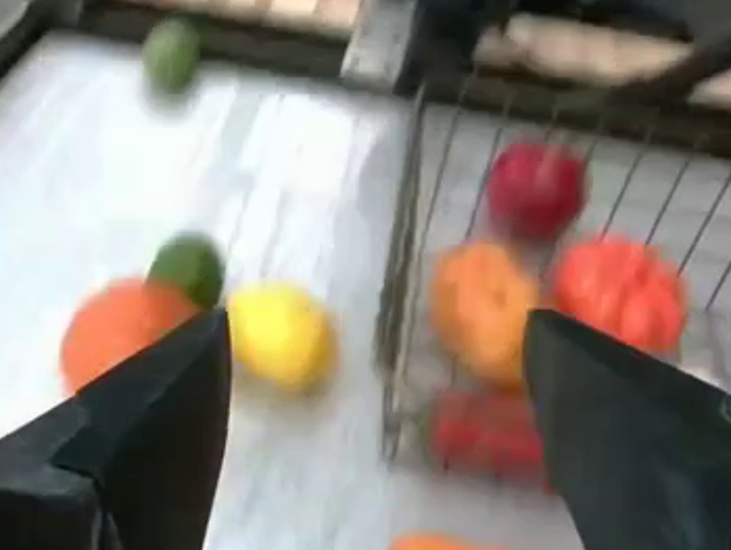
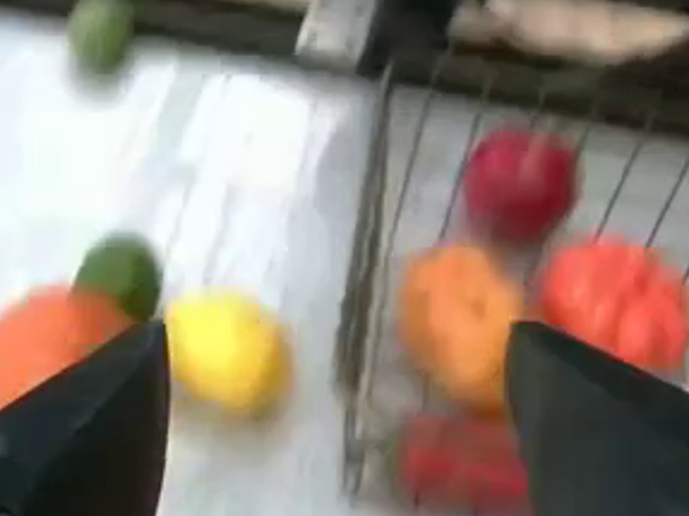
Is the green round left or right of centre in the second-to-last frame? Left
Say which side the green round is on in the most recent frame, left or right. Left
